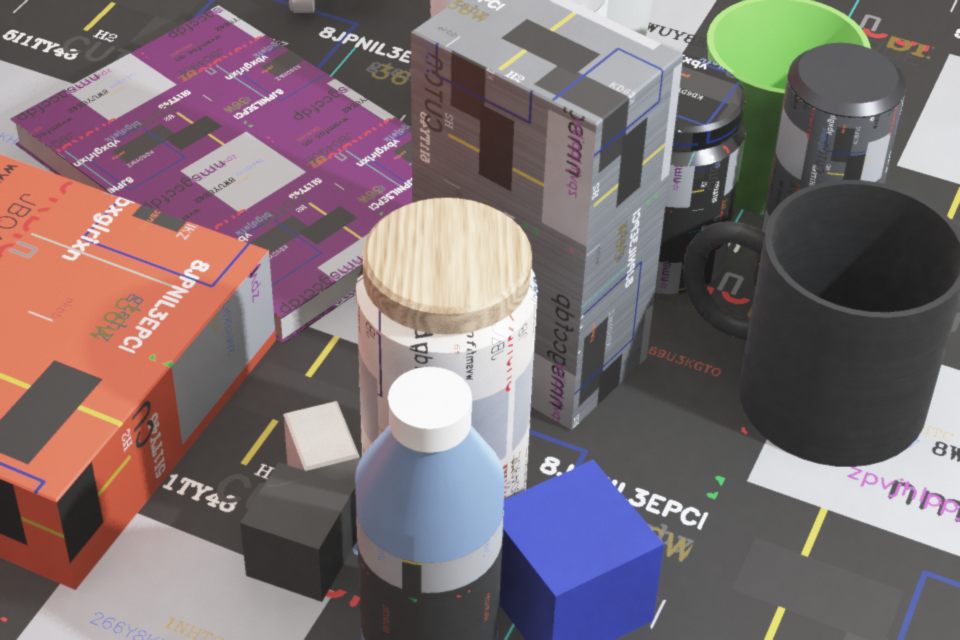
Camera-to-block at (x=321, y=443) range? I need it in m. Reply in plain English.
In this image, the depth of the block at (x=321, y=443) is roughly 0.810 metres.
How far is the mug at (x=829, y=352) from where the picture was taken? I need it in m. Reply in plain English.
Measured from the camera, the mug at (x=829, y=352) is 0.807 metres away.
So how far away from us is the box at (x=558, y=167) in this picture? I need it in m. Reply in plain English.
The camera depth at the box at (x=558, y=167) is 0.768 metres.
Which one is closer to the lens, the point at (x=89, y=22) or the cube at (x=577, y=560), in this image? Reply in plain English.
In the comparison between the point at (x=89, y=22) and the cube at (x=577, y=560), the closer to the camera is the cube at (x=577, y=560).
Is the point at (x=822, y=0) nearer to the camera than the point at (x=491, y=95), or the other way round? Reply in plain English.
Of the point at (x=491, y=95) and the point at (x=822, y=0), the one in front from the camera's view is the point at (x=491, y=95).
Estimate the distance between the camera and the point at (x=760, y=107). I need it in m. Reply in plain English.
By my estimate, the point at (x=760, y=107) is 0.918 metres from the camera.
